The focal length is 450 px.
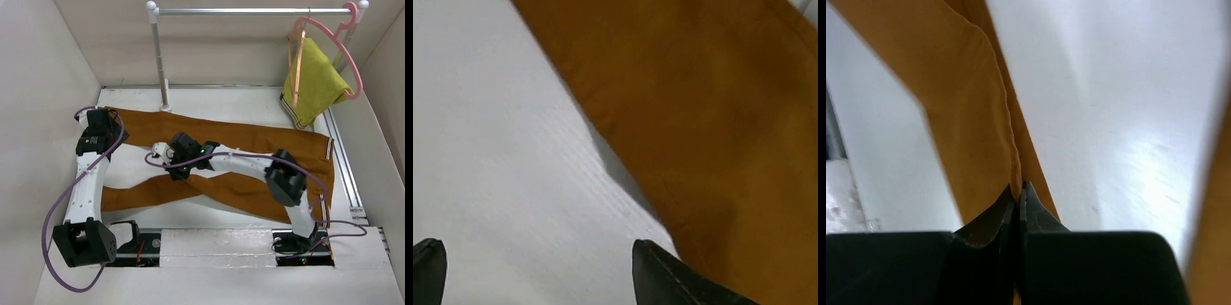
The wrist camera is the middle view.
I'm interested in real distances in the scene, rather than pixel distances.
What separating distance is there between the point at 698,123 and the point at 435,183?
204 millimetres

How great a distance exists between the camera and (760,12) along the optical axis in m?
0.38

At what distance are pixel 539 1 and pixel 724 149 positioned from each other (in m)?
0.18

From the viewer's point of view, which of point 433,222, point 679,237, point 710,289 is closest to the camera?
point 710,289

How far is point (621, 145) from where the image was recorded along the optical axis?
0.35 meters

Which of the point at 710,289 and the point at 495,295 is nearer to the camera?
the point at 710,289

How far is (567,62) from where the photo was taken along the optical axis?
33.3 centimetres

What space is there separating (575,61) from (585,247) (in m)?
0.14

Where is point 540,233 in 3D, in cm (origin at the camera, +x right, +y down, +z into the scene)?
(-5.6, 6.0, 32.9)

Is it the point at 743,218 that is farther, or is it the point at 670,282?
the point at 743,218

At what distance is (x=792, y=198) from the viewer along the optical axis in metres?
0.40

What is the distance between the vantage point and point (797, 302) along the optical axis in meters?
0.41

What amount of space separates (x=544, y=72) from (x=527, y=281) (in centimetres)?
15.4

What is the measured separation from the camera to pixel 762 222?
388 mm

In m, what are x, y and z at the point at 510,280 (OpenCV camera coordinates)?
(-0.077, 0.095, 0.321)

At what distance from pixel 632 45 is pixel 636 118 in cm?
5.4

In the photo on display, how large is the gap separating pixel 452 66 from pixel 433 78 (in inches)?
0.63

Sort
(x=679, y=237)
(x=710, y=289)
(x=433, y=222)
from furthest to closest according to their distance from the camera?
(x=679, y=237), (x=433, y=222), (x=710, y=289)

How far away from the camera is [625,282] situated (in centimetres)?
35.7

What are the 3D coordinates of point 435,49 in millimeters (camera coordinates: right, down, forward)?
(-122, -70, 298)

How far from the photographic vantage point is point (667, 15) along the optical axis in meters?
0.36

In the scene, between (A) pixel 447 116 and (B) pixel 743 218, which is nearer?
(A) pixel 447 116

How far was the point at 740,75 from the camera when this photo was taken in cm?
37.6
